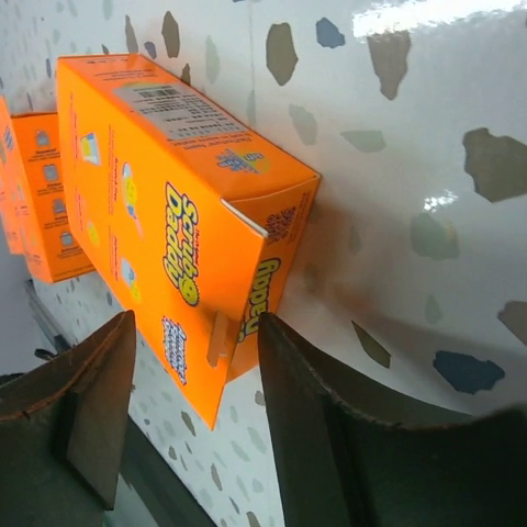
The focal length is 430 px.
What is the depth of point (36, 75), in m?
0.377
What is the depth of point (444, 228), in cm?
11.2
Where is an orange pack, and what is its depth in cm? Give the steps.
Position in the image: (29, 136)
Edge pixels: (22, 114), (61, 279)
Apparent size = sqrt((61 - 22)**2 + (279 - 114)**2) = 170 px
Actual size ~ 13.1 cm
Distance = focal length * actual size / apparent size = 430 * 13.1 / 170 = 33.1 cm
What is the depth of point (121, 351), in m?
0.121
